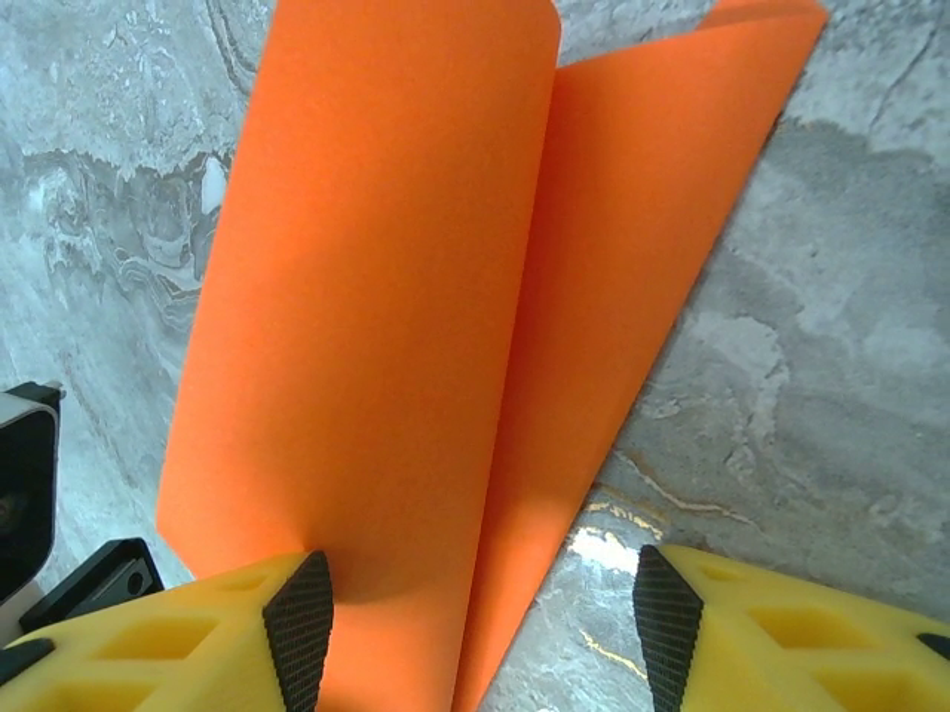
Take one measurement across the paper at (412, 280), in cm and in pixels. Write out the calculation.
Actual span ~ 6.9 cm
Edges: (229, 189), (637, 391)
Span in pixels = sqrt((637 - 229)**2 + (391 - 189)**2) = 455 px
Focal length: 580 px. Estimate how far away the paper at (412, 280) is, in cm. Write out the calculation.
Distance = focal length * actual span / span in pixels = 580 * 6.9 / 455 = 8.8 cm
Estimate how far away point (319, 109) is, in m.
0.077
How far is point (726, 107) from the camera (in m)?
0.077
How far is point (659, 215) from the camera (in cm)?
8.4
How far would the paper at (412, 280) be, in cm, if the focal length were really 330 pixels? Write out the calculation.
Distance = focal length * actual span / span in pixels = 330 * 6.9 / 455 = 5.0 cm
